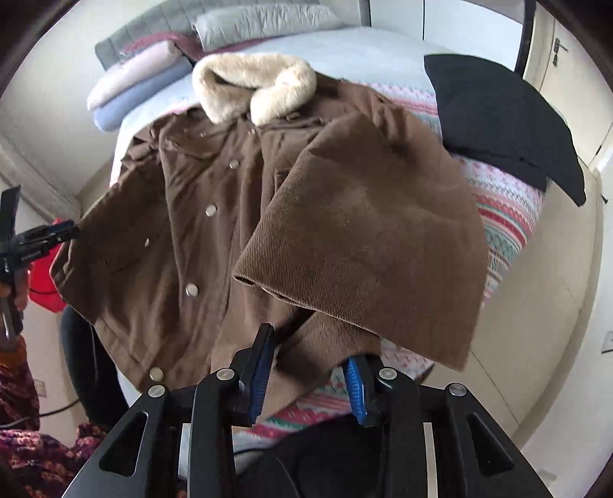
Q1. I need the actual distance from the point at 507,258 to the point at 406,381, not the on-screen one. In metres, please. Roughly is fine. Use a full sentence.
A1. Going straight from the point at 507,258 to the point at 406,381 covers 0.27 m.

Q2. So how far away from us is the point at 236,413 in this picture (metres)? Roughly is fine. Use a full sentence.
A2. The point at 236,413 lies at roughly 0.06 m from the camera.

Q3. Is the distance from the camera to the point at 472,158 greater than the distance to the point at 286,282? True or false?
A3. true

Q4. Next: the point at 507,258 or the point at 201,404, which is closer to the camera? Use a full sentence.
A4. For the point at 507,258 versus the point at 201,404, closer to the camera is the point at 201,404.

Q5. need distance the point at 461,141 to the point at 472,158
In metres, please. Roughly is fine. Use a full sentence.
A5. Measured in 3D, the distance from the point at 461,141 to the point at 472,158 is 0.04 m.

Q6. How far does the camera sit from the point at 406,381 (metres)? Roughly is fine. Tell me briefly.
A6. The depth of the point at 406,381 is 0.07 m.

Q7. What's the distance to the point at 461,141 from the camera position (metres)? Roughly is fine. Use a full sentence.
A7. Measured from the camera, the point at 461,141 is 0.31 m away.

